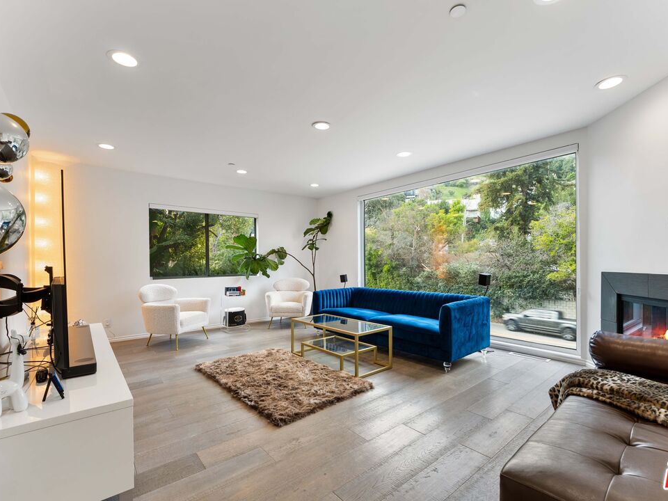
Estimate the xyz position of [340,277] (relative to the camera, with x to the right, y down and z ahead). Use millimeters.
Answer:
(137, 521, 6022)

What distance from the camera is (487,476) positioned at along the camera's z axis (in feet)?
5.81

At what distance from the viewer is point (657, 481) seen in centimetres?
100

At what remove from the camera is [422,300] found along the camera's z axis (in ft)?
14.6

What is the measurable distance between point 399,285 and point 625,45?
4119mm

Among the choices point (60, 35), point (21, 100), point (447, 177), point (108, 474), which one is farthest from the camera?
point (447, 177)

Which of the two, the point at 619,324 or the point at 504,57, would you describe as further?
the point at 619,324

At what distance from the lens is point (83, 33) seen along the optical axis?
1980mm

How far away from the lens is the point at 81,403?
137 centimetres

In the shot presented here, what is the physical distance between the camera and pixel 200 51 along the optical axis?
2.14m

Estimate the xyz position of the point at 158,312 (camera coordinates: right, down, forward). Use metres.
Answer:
(-2.36, 0.83, 4.38)

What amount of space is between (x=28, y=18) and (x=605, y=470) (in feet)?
11.4

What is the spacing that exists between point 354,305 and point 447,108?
11.6ft

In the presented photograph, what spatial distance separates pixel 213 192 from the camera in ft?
19.4

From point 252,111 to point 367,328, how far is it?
257 centimetres

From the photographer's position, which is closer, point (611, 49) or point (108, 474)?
point (108, 474)

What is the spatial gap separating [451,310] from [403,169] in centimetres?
250

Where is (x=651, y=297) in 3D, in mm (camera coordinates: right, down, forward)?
(2638, 390, 2548)

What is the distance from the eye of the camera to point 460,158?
446cm

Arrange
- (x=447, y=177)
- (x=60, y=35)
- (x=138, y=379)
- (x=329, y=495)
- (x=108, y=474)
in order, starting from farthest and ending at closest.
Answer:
(x=447, y=177), (x=138, y=379), (x=60, y=35), (x=329, y=495), (x=108, y=474)

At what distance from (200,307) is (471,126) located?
14.9 ft

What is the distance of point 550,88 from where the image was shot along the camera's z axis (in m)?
2.56

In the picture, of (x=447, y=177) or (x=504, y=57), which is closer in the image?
(x=504, y=57)
